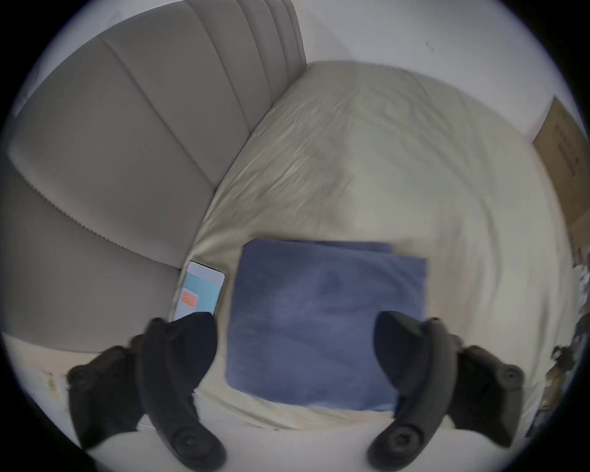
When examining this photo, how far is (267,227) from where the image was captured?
0.824 feet

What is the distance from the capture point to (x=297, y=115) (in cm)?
35.3

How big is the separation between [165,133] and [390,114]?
44.9 cm

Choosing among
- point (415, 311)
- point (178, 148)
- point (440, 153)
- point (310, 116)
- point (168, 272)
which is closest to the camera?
point (415, 311)

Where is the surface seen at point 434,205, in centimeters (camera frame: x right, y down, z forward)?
(22.1, -5.0, 21.7)

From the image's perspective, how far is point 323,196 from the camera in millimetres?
255

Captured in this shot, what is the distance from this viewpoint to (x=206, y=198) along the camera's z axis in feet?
0.92

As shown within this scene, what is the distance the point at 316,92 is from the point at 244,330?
584 millimetres

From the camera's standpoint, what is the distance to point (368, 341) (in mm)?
171

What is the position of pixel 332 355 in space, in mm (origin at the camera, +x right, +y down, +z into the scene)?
(44, 139, 171)

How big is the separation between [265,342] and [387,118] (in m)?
0.48

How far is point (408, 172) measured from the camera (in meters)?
0.24

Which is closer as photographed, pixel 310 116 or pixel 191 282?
pixel 191 282

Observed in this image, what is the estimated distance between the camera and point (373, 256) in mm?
206

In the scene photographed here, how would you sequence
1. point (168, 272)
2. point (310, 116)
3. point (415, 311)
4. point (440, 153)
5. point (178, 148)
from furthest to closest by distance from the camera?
point (310, 116), point (440, 153), point (168, 272), point (178, 148), point (415, 311)

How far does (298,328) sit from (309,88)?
608mm

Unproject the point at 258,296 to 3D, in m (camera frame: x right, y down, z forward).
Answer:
(-0.043, 0.071, 0.195)

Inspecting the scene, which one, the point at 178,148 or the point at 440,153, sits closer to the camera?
the point at 178,148

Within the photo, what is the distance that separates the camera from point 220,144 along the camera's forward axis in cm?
27.4

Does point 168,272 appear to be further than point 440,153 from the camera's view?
No

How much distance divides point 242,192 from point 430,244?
309mm

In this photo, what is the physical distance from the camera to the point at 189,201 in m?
0.24

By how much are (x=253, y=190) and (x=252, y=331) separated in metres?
0.22
